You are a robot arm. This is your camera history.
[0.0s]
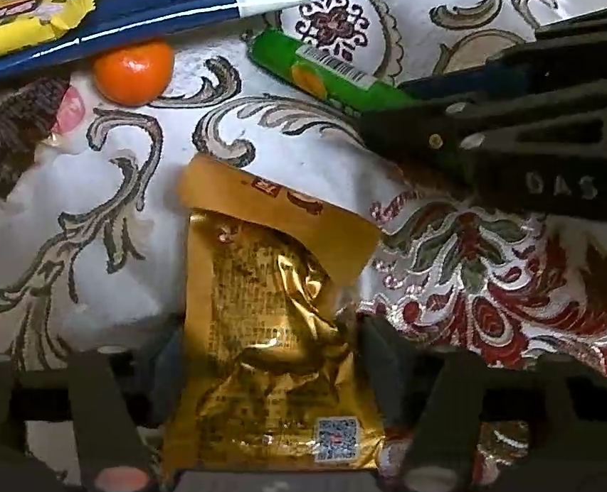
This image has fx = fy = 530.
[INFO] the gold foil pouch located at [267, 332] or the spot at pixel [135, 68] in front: The gold foil pouch located at [267, 332]
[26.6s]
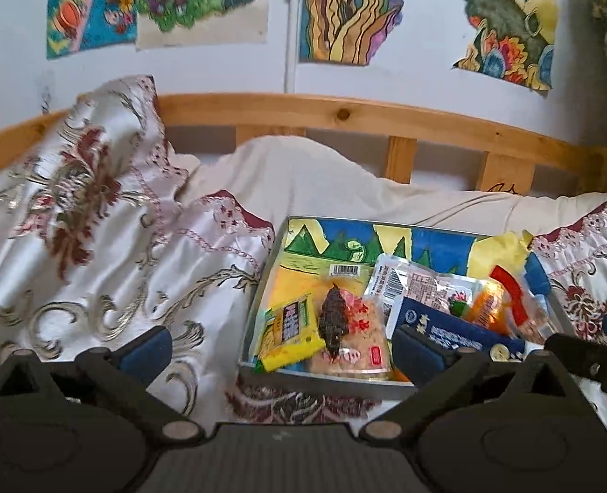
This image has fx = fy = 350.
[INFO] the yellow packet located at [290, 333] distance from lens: 10.7 inches
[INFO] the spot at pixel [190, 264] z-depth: 13.6 inches
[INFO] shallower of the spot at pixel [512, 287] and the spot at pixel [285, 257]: The spot at pixel [512, 287]
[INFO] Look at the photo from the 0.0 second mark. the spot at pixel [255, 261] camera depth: 5.7 inches
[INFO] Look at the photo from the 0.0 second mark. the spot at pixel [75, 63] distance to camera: 7.7 inches
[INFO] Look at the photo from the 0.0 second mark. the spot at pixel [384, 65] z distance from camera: 8.8 inches
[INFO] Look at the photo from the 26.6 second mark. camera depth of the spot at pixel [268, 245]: 15.6 inches
